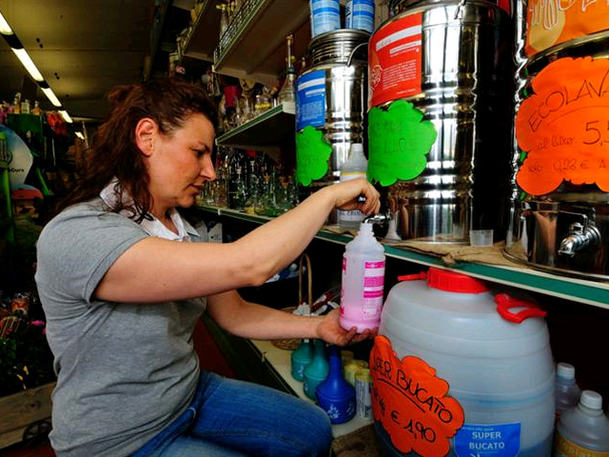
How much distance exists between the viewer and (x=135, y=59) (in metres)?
8.11

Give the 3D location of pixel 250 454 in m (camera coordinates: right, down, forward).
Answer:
(-0.16, 0.68, 1.15)

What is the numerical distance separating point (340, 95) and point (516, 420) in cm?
95

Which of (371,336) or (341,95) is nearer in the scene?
(371,336)

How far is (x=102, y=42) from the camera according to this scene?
7130 millimetres

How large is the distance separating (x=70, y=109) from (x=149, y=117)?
1462cm

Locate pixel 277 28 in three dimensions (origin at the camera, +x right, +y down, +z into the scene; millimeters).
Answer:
(-140, -1042, 1985)

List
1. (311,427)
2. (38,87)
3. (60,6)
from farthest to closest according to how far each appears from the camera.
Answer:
1. (38,87)
2. (60,6)
3. (311,427)

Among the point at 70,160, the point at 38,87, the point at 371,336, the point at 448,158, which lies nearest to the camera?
the point at 448,158

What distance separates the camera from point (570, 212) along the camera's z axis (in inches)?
19.9

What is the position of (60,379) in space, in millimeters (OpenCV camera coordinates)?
(-631, 391, 1007)

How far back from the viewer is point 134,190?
103cm

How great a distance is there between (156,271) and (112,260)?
0.09 m

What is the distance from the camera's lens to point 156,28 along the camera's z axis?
4431 millimetres

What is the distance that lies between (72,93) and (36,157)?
7526 mm

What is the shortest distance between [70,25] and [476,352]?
25.8 feet

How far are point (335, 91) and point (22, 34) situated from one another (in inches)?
320

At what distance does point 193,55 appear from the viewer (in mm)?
3406

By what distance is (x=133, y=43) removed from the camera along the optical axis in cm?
716

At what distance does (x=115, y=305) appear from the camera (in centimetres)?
92

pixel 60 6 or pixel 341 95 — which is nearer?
pixel 341 95

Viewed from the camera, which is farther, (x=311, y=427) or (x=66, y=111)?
(x=66, y=111)

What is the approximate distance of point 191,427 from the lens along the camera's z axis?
1152 mm
